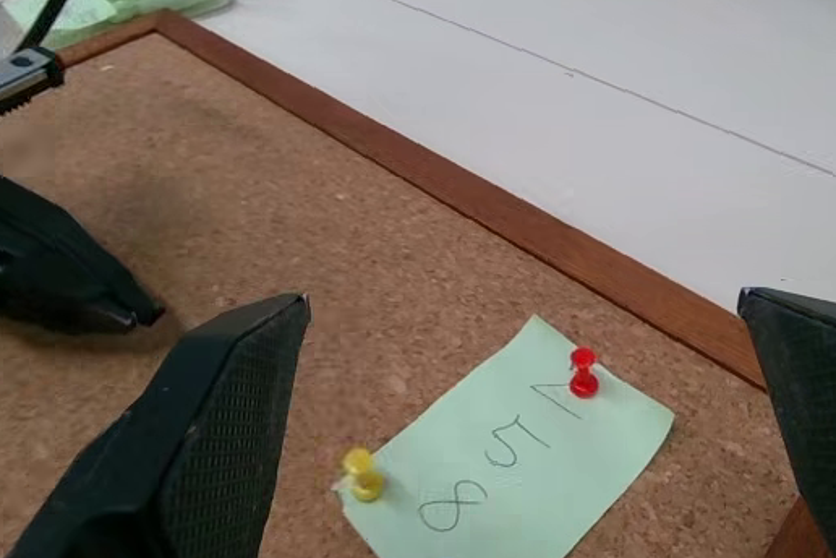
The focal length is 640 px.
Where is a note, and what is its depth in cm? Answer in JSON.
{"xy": [509, 467], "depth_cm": 15.7}
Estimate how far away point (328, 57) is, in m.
0.331
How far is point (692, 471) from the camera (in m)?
0.154
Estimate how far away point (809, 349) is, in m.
0.084
